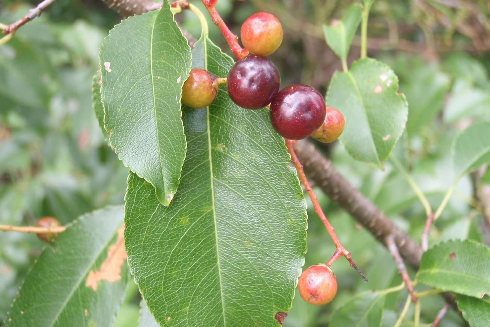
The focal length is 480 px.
[INFO] the leaf midrib located at (154, 108) size along longest axis: 3.0 cm
[INFO] depth to the ripe dark red cherry located at (297, 111): 7.4 cm
